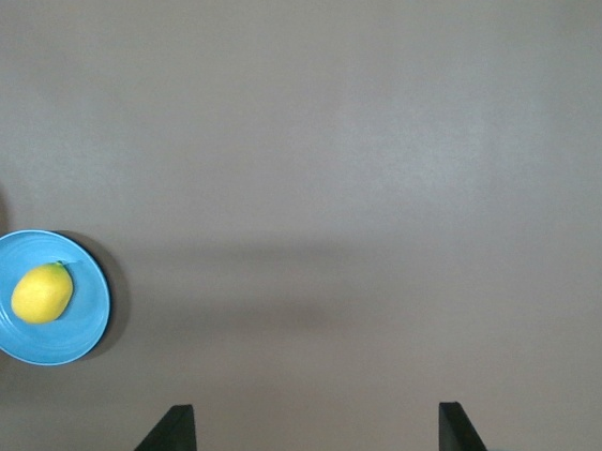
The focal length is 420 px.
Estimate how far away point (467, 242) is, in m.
0.577
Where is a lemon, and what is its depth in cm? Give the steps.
Pixel: (42, 294)
Edges: (24, 275), (62, 313)
Apparent span = √((62 − 24)² + (313 − 275)²) = 54 px
Real span ≈ 6.8 cm
Distance from the camera = focal length × real span / apparent span = 420 × 6.8 / 54 = 52.9 cm
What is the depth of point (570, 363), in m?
0.597
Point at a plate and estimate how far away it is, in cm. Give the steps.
Pixel: (86, 320)
Edges: (55, 232), (55, 365)
Apparent span = 365 − 232 = 133 px
Real span ≈ 19.5 cm
Distance from the camera = focal length × real span / apparent span = 420 × 19.5 / 133 = 61.6 cm
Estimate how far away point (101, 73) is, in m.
0.561
